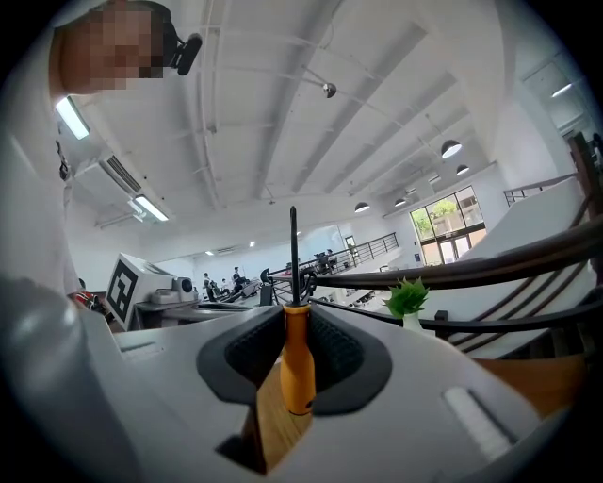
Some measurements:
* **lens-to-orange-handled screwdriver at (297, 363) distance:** 10 centimeters
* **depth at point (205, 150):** 210 centimeters
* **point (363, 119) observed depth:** 256 centimeters
